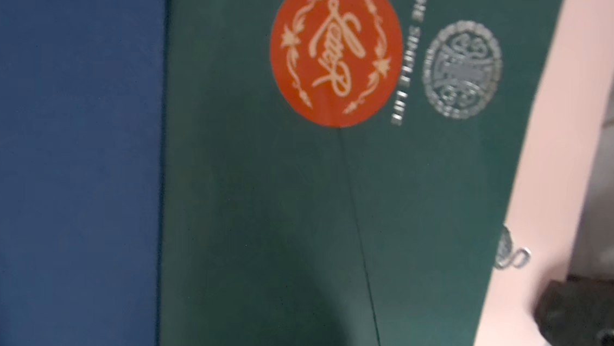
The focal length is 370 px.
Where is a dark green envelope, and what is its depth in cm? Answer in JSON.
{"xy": [325, 228], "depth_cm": 9.5}
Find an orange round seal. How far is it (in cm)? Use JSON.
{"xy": [336, 44], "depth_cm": 8.5}
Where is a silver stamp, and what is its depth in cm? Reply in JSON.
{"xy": [462, 56], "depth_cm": 9.2}
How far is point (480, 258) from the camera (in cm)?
10.8
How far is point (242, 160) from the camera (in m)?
0.087
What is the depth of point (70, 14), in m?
0.073
